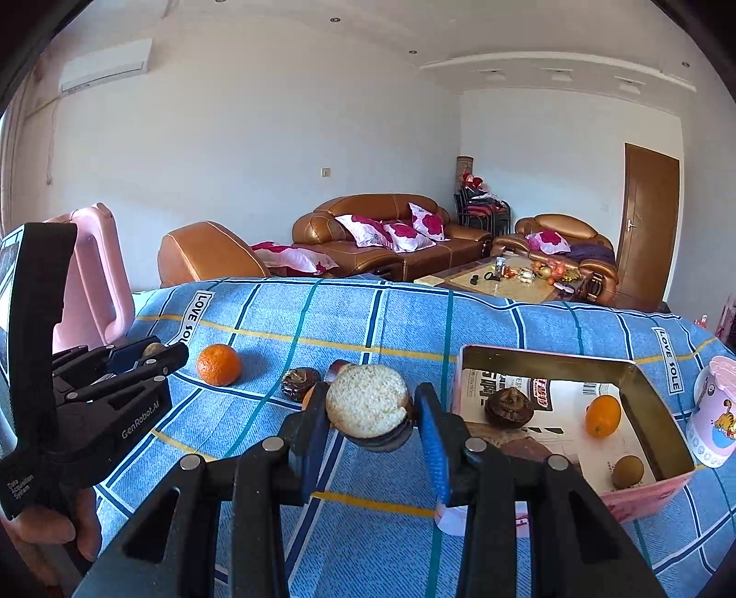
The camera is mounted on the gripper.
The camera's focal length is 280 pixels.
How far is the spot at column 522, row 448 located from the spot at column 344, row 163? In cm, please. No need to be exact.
296 cm.

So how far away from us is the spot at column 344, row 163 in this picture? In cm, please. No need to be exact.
257 cm.

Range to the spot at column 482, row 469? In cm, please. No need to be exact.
6 cm.

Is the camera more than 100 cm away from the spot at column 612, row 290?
Yes.

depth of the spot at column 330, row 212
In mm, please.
2415 mm.

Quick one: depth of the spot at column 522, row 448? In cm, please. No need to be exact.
13 cm.

